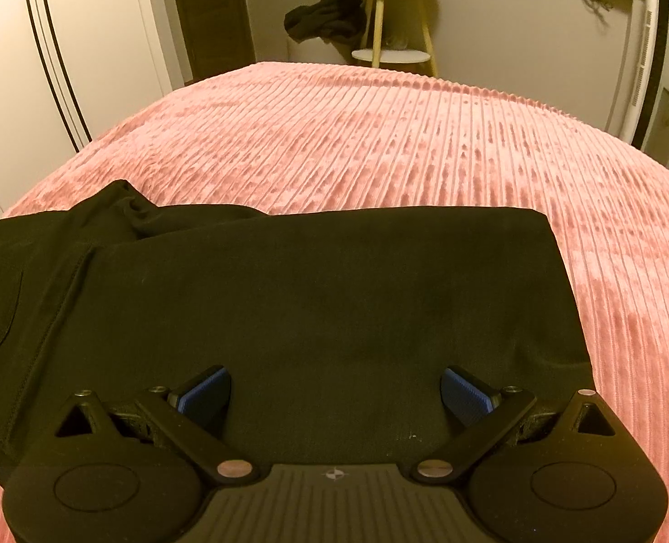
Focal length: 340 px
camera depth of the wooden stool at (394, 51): 149 centimeters
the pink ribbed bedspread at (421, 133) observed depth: 32 centimeters
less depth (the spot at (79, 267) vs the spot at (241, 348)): the spot at (241, 348)
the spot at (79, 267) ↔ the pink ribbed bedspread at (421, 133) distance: 32 centimeters
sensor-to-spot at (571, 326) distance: 15 centimeters
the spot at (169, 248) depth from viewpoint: 18 centimeters
